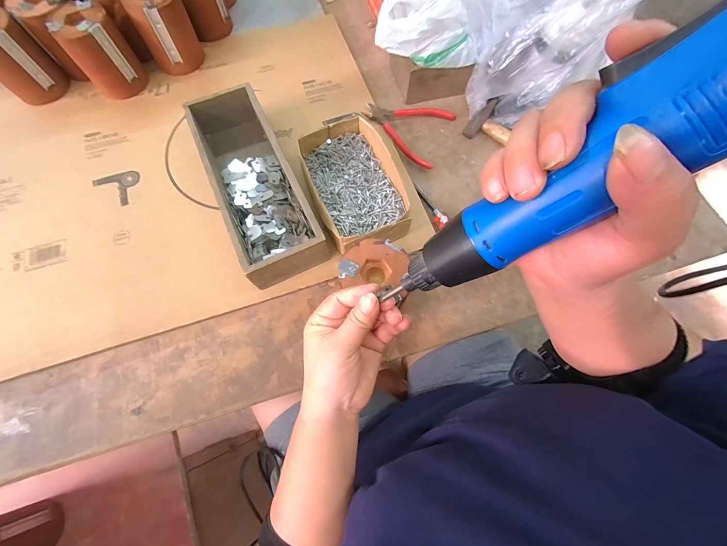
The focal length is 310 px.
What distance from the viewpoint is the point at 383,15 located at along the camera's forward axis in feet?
1.31

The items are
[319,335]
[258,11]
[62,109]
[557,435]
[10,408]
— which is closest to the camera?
[557,435]

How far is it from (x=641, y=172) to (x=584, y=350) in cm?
15.7

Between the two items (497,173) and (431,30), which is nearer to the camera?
(497,173)

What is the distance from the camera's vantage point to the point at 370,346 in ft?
0.89

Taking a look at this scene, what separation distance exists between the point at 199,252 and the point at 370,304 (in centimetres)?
30.5

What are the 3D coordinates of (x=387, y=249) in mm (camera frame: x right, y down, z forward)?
(26, -26, 334)

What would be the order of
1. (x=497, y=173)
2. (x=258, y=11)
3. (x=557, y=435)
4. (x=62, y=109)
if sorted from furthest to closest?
(x=258, y=11), (x=62, y=109), (x=557, y=435), (x=497, y=173)

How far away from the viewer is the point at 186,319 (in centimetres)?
39.4

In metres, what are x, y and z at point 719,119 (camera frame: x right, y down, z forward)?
(0.115, -0.050, 0.101)

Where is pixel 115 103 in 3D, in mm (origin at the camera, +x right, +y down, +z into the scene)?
(-408, -278, 514)

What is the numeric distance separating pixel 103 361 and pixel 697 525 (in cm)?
53.0

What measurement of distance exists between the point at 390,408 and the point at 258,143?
451mm

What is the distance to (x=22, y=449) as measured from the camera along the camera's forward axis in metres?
0.35

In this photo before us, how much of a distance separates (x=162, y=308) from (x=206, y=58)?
0.45 metres

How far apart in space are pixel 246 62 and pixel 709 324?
1.62 meters

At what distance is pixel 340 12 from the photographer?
0.61m

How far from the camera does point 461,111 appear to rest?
525 mm

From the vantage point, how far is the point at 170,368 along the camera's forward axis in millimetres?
386

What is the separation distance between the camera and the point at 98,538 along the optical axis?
19.73 inches

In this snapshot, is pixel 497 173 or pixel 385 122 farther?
pixel 385 122

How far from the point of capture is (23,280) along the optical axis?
0.40 meters

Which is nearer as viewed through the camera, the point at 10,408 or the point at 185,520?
the point at 10,408
